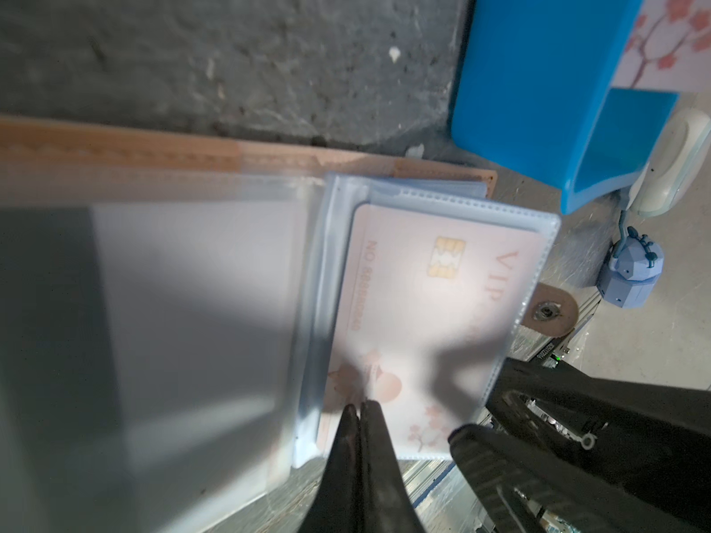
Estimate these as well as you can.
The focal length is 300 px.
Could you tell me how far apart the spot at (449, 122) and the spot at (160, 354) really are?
about 9.9 centimeters
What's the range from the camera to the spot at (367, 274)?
about 8.1 centimeters
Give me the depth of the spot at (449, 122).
about 9.4 centimeters
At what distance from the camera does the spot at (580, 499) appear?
about 7.0 centimeters
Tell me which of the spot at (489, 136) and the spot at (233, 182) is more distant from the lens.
the spot at (489, 136)
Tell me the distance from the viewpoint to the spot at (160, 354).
about 6.6 centimeters
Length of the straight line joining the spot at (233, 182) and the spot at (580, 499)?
about 10.2 centimeters
